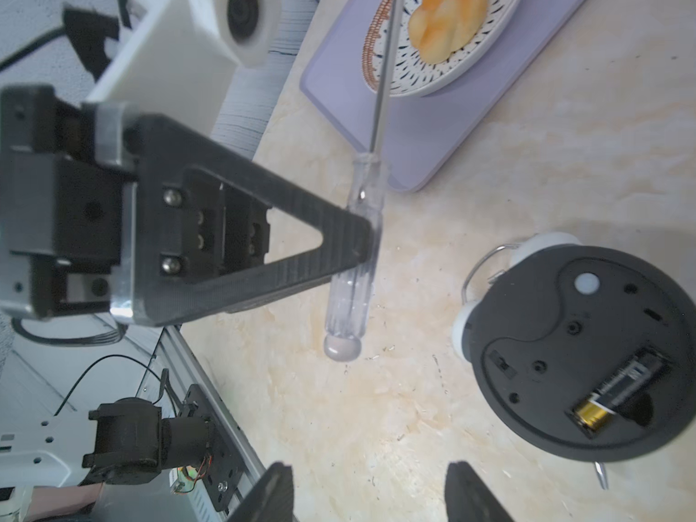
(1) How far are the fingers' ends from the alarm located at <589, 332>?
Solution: Around 14.6 cm
